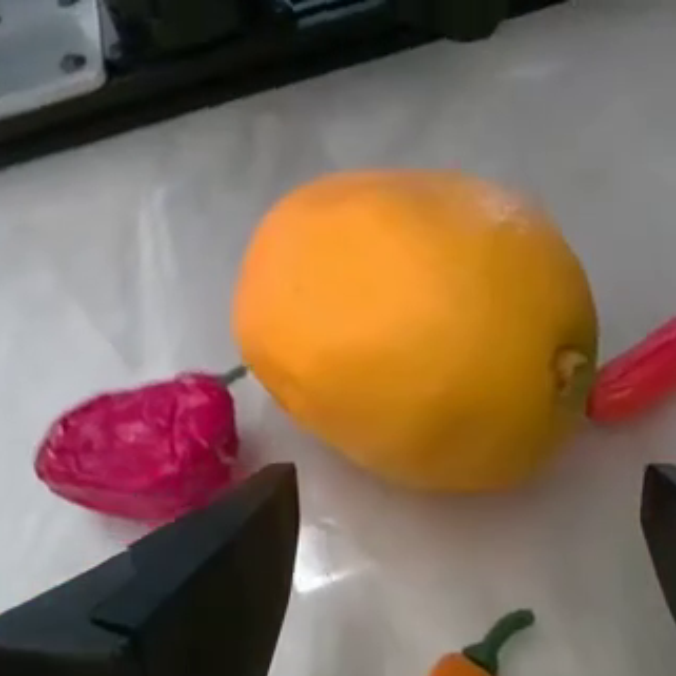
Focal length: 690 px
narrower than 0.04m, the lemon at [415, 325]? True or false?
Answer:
false
